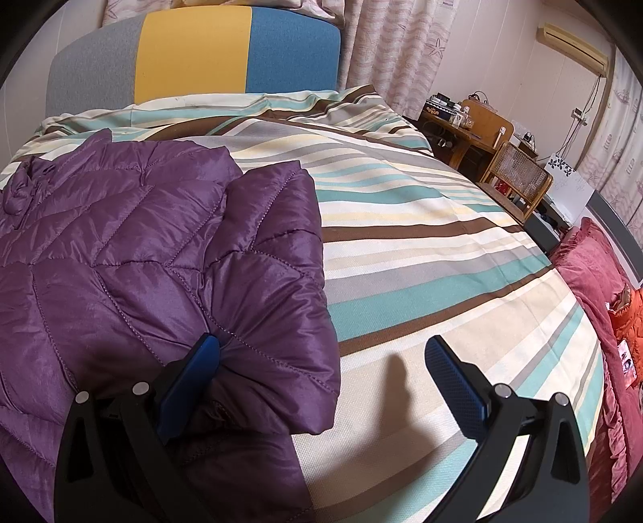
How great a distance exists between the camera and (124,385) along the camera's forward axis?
68mm

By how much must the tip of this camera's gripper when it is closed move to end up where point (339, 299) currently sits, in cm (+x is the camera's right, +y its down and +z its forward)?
(0.9, -2.0, 1.4)

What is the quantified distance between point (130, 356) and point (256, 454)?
6.5 centimetres

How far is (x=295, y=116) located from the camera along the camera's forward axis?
65.5cm

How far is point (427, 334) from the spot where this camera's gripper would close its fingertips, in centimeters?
6.5

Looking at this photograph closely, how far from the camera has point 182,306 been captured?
0.099 meters

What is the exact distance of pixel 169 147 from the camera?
0.167 m

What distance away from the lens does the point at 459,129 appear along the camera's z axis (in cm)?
106.2

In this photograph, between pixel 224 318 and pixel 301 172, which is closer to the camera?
pixel 224 318

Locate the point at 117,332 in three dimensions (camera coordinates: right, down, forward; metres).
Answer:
(-0.089, 0.027, 0.078)

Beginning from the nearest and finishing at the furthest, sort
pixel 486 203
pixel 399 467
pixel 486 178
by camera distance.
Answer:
1. pixel 399 467
2. pixel 486 203
3. pixel 486 178

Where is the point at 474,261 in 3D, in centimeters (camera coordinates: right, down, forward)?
(14.7, -0.8, 20.7)

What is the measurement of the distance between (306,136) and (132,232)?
20.7 cm

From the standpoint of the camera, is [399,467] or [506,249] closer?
[399,467]

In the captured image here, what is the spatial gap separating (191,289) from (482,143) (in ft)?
5.216

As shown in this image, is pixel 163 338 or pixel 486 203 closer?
pixel 163 338

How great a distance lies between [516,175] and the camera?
1142mm

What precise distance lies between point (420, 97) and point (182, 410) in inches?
60.24

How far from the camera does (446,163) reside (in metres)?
1.205

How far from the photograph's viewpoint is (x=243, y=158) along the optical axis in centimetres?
23.1

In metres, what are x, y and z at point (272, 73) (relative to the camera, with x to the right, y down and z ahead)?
(-0.169, -0.676, 0.641)

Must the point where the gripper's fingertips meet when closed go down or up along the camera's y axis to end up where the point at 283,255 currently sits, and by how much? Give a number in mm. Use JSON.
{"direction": "up", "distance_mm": 43}

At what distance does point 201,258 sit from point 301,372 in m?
0.075

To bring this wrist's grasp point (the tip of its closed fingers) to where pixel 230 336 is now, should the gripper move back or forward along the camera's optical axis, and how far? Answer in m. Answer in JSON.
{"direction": "back", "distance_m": 0.029}

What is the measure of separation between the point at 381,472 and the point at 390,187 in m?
0.246

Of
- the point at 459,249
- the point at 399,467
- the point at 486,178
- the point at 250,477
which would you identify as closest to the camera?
the point at 250,477

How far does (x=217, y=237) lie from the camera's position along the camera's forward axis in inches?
4.75
